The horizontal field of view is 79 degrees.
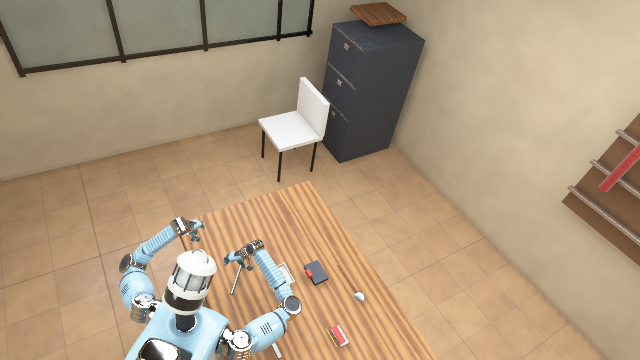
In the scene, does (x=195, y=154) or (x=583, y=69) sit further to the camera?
(x=195, y=154)

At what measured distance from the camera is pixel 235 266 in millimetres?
2139

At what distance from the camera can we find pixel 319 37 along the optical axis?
155.31 inches

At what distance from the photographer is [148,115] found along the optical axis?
355.7 centimetres

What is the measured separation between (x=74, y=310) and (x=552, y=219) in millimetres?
3476

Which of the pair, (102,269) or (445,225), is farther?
(445,225)

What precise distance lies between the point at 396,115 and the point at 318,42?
109.3 cm

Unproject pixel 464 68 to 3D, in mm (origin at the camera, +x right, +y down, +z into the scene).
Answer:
(1202, -928, 3237)

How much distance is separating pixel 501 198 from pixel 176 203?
277.5cm

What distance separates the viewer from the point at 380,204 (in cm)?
366.9

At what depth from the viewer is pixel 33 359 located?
2387mm

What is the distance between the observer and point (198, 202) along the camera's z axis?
11.148 ft

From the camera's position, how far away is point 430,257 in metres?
3.319

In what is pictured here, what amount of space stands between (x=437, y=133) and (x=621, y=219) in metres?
1.636

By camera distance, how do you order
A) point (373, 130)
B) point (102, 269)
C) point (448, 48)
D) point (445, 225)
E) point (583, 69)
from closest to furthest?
point (583, 69) → point (102, 269) → point (448, 48) → point (445, 225) → point (373, 130)

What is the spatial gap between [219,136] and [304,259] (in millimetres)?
2232

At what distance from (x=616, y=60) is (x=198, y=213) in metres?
3.129

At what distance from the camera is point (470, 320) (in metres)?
2.960

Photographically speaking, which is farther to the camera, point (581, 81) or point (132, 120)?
point (132, 120)

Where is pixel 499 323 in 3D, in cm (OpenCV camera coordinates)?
(137.3, 109.7, 297.5)

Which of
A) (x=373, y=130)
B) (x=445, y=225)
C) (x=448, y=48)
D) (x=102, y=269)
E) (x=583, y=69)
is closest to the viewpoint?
(x=583, y=69)

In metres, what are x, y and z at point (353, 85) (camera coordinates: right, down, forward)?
(0.291, -0.820, 3.375)

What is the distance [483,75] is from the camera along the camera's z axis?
3.101m
